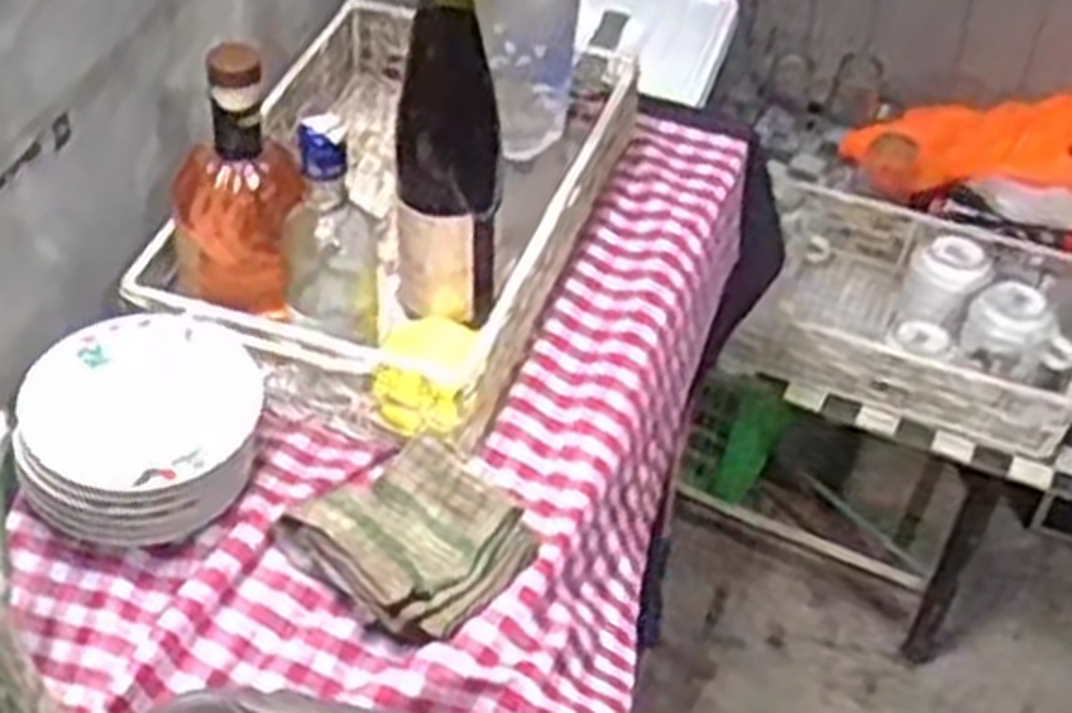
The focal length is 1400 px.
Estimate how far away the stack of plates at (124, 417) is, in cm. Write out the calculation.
Edges: (12, 432), (258, 432)
Physical size ≈ 15.7 cm
Size in pixels = 258 − 12 = 246 px
Distance from the camera = focal length × physical size ÷ size in pixels = 1400 × 15.7 ÷ 246 = 89.3 cm
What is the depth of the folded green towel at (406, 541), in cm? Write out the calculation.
Edges: (302, 499), (445, 640)
Physical size ≈ 12.4 cm
Size in pixels = √((445 − 302)² + (640 − 499)²) = 201 px
Distance from the camera = focal length × physical size ÷ size in pixels = 1400 × 12.4 ÷ 201 = 86.4 cm
